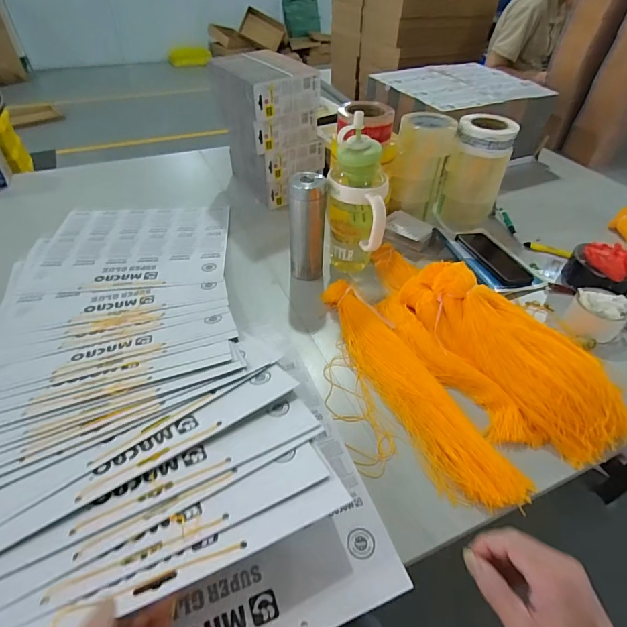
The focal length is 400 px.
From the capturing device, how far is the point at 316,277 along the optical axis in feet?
2.549

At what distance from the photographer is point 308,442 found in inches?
17.56

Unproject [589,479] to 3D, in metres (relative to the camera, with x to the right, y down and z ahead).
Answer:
(0.907, 0.545, 1.320)

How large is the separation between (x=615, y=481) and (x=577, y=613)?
3.659ft

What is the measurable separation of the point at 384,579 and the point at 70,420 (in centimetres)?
38.8

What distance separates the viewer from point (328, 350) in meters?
0.648

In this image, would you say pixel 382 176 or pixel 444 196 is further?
pixel 444 196

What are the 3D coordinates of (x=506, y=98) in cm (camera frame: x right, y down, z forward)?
(47.4, -52.8, 100.1)

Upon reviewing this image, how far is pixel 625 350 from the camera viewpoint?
2.150 ft

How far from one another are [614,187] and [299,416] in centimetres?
111.0

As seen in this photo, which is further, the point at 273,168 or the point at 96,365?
the point at 273,168

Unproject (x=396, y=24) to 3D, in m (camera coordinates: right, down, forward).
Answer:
(0.329, -1.142, 1.619)

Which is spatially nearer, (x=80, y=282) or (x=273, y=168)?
(x=80, y=282)

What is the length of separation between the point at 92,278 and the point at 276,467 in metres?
0.533

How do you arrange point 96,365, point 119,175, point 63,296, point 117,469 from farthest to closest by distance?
point 119,175 → point 63,296 → point 96,365 → point 117,469

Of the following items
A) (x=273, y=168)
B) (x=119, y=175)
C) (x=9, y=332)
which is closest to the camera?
(x=9, y=332)

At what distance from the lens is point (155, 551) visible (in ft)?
1.166

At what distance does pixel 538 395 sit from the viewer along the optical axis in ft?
1.762

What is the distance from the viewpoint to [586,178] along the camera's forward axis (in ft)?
3.572

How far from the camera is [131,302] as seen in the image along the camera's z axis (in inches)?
27.42

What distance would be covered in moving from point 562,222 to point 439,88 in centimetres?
50.6

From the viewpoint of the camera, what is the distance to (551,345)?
567 mm

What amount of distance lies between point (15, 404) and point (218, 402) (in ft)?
0.837
